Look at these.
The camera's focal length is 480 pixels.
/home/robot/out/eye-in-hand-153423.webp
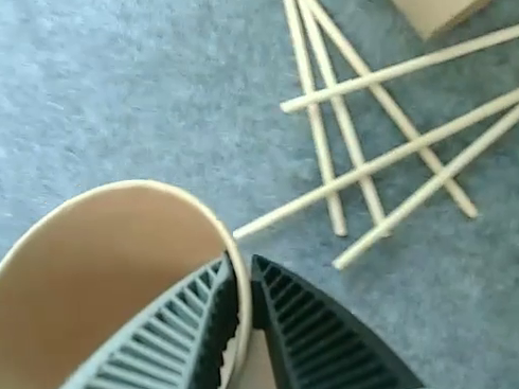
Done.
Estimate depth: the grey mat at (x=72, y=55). Somewhere near 27.4 centimetres.
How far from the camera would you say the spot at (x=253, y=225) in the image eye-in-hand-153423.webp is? It's roughly 26.4 centimetres from the lens.
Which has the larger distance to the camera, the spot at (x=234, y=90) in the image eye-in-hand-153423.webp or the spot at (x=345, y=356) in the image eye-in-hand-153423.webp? the spot at (x=234, y=90) in the image eye-in-hand-153423.webp
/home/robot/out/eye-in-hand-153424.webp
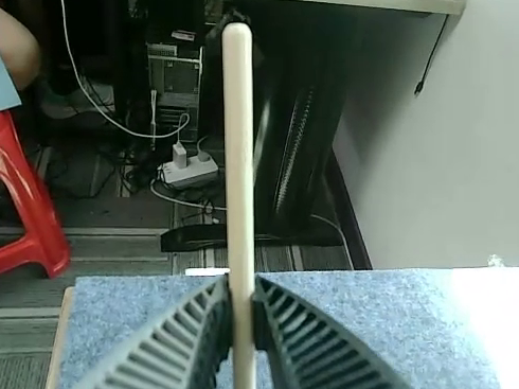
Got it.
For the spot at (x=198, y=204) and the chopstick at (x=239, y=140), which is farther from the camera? The spot at (x=198, y=204) is further.
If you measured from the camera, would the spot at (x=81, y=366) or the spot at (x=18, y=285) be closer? It's the spot at (x=81, y=366).
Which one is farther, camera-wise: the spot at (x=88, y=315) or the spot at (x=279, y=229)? That would be the spot at (x=279, y=229).
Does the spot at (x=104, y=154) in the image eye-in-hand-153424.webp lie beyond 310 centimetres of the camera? No.
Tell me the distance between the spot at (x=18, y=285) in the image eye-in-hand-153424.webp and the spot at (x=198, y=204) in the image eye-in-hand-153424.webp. Straight line: 52.4 centimetres.
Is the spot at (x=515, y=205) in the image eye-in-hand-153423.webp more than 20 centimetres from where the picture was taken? Yes.
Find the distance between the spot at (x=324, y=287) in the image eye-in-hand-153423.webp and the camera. About 26.4 centimetres.
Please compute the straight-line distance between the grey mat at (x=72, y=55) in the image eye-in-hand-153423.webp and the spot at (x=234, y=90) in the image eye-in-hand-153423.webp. roughly 9.5 centimetres
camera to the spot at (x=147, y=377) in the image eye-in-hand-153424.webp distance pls I'd estimate 8.9 centimetres.
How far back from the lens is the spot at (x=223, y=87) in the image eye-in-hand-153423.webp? 26.0 centimetres.
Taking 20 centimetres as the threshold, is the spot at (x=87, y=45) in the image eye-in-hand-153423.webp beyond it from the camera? Yes.
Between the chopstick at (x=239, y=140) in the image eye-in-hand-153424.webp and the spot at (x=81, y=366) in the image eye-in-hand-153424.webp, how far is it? Around 27.8 centimetres.
